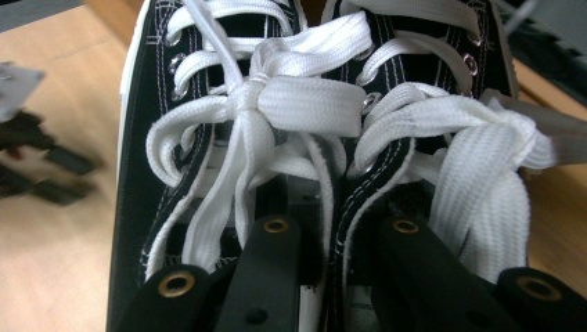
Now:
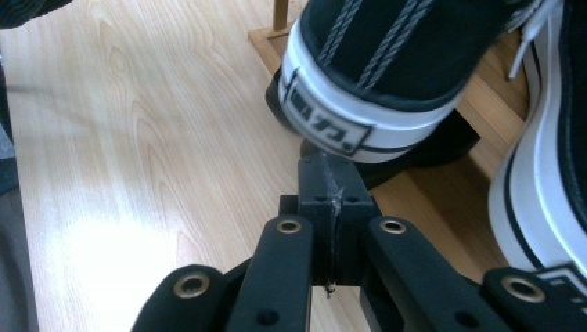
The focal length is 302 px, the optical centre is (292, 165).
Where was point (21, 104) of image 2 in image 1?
out of view
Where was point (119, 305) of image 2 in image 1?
out of view
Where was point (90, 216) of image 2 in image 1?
out of view
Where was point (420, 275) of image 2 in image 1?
on the gripper
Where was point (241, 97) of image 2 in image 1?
hidden
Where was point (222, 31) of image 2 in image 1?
[92, 100]
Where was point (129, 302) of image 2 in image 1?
out of view
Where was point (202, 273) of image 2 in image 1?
on the gripper
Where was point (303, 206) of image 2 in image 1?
on the gripper
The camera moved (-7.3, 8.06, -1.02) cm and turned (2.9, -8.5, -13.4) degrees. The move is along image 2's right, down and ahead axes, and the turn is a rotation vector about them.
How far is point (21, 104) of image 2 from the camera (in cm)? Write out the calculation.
Match in image 1: out of view, so can't triangulate
Estimated depth ≈ 34.2 cm
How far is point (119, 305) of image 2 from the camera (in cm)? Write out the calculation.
Match in image 1: out of view, so can't triangulate
Estimated depth ≈ 26.1 cm
